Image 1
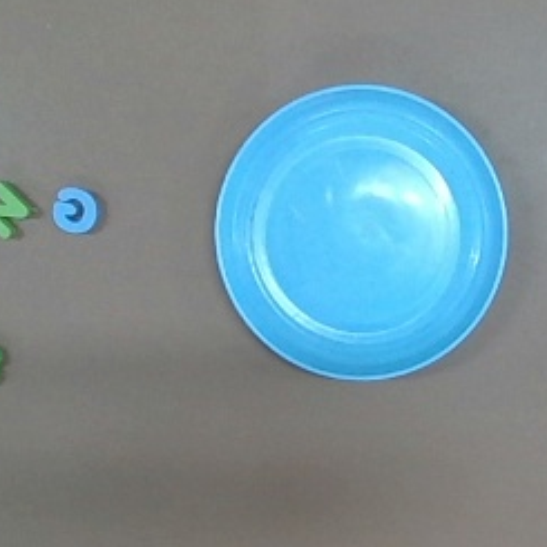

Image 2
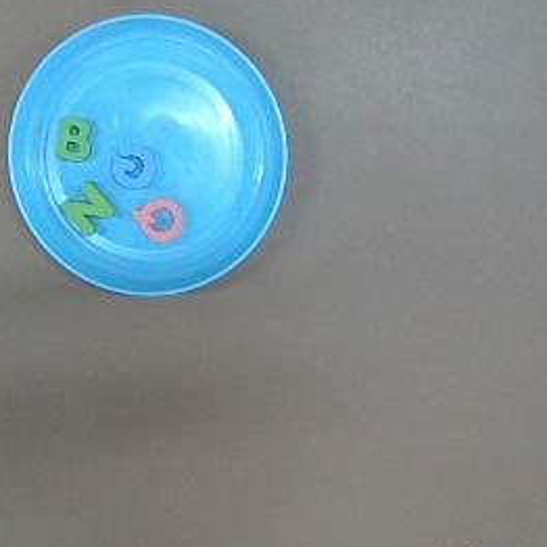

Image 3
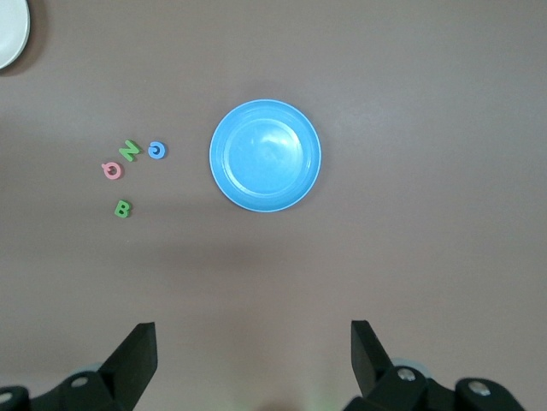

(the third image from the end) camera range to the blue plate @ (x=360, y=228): 23.7 inches
